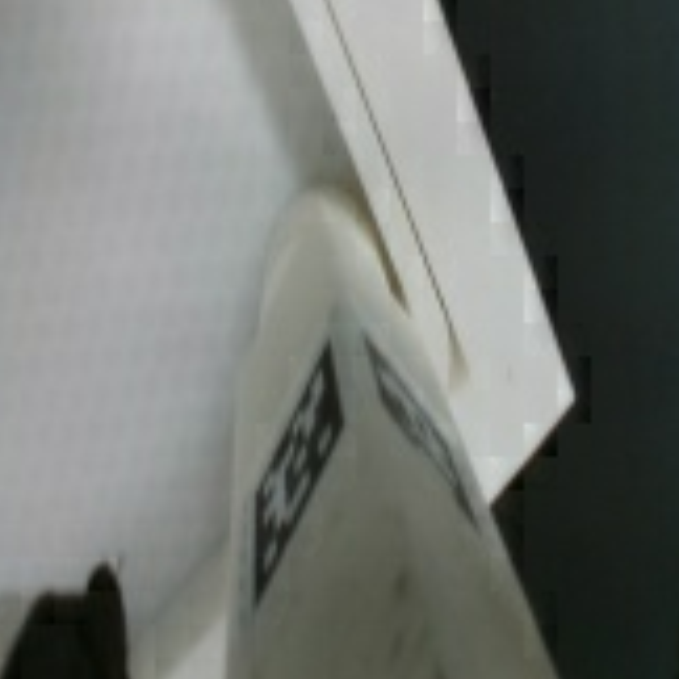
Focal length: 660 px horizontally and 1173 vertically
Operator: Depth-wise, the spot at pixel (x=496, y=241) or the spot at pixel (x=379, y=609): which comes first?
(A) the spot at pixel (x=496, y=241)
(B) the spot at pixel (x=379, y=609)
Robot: B
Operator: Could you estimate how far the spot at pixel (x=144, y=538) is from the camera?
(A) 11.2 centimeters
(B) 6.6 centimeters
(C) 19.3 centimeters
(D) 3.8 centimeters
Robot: C
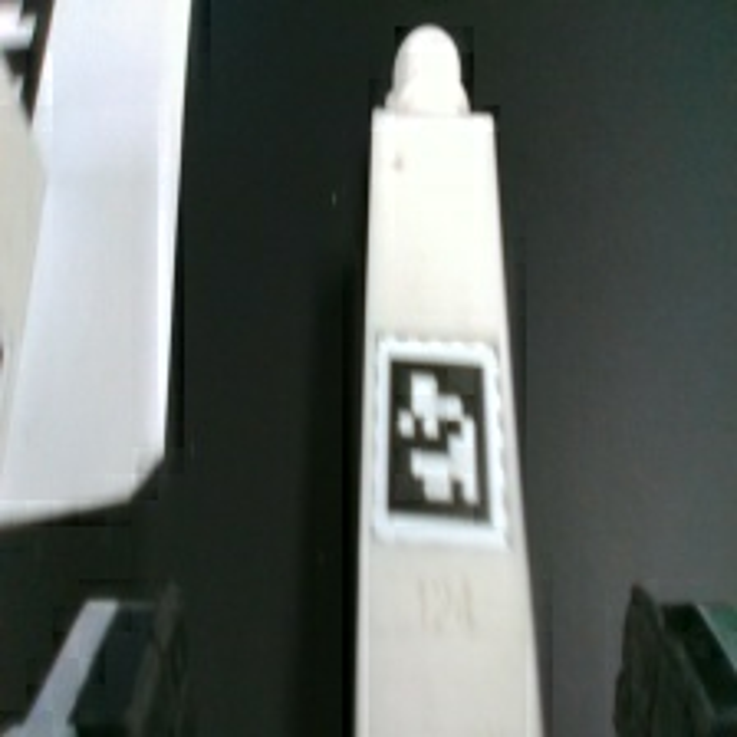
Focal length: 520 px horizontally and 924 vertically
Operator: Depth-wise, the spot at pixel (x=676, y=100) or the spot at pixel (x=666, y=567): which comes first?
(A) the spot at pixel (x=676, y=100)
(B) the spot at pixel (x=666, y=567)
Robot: B
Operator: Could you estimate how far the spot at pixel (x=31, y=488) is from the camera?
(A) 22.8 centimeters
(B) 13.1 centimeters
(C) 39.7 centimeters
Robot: B
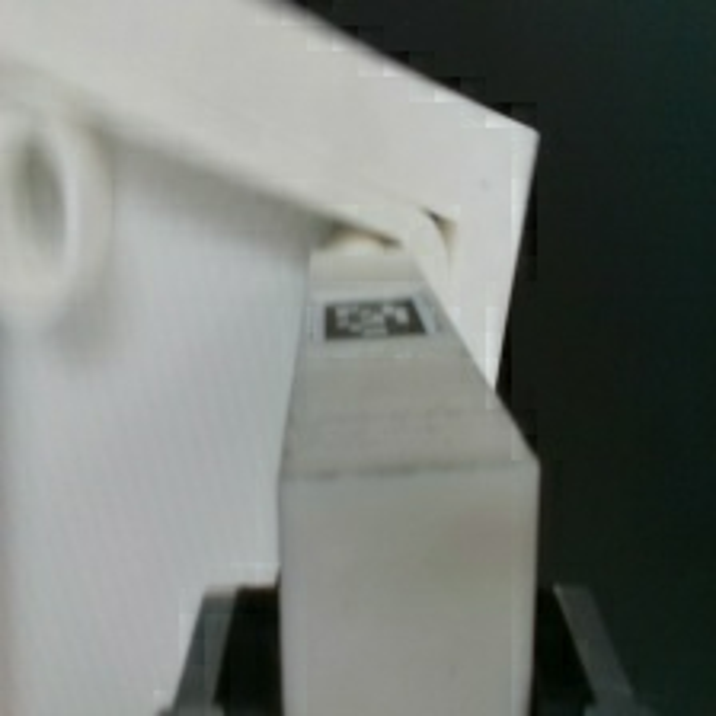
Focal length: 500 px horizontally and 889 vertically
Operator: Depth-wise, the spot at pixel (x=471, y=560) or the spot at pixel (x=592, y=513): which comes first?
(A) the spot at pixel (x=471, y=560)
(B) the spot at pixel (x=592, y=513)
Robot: A
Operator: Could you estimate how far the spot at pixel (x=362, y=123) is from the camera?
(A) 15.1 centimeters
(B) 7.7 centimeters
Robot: A
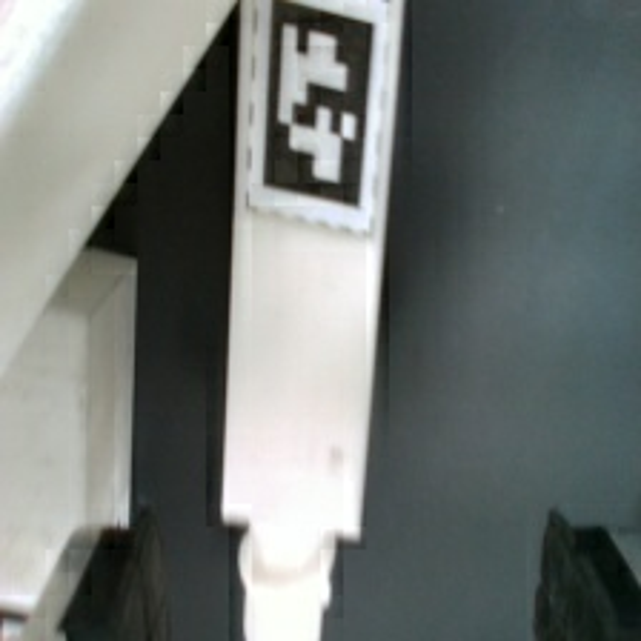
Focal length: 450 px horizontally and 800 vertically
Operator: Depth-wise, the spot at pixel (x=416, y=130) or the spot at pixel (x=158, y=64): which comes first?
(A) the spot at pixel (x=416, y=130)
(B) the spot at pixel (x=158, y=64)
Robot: B
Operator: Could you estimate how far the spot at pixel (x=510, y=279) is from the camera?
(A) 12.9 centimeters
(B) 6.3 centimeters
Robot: A
